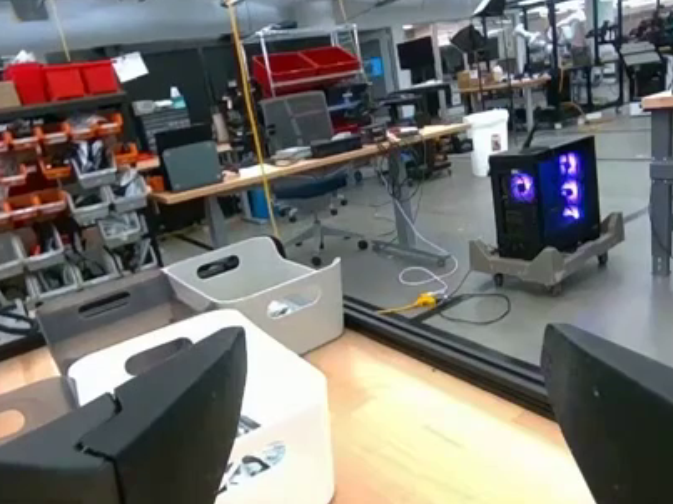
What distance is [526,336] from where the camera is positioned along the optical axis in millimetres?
2093

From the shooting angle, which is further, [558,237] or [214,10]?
[214,10]

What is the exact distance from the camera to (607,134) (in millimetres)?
4567

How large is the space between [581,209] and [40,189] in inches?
94.40

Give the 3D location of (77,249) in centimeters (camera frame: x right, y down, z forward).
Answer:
(-103.6, -1.0, 215.8)

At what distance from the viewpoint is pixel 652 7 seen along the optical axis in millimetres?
4135

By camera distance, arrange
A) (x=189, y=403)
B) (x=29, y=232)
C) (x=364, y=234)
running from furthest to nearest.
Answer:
(x=364, y=234)
(x=29, y=232)
(x=189, y=403)

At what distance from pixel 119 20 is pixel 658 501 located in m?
4.985

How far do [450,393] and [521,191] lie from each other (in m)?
2.214

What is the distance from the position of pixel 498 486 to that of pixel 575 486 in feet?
0.151

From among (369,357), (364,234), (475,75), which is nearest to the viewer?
(369,357)

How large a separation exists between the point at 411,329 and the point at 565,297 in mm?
2021

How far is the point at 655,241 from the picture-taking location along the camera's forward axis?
241.1cm

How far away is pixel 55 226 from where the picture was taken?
2.087 m

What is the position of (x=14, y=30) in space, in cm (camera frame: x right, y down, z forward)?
(-249.0, -171.0, 414.3)

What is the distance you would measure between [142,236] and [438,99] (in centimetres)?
283.7

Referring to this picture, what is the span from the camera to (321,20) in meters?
4.612

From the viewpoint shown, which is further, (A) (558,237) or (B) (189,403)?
(A) (558,237)

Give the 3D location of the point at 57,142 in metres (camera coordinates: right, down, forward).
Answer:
(-1.049, -0.412, 2.024)

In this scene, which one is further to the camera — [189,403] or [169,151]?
[169,151]

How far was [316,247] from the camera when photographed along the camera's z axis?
11.658 feet

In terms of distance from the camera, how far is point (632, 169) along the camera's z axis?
3.967 m

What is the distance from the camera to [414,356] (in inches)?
20.23
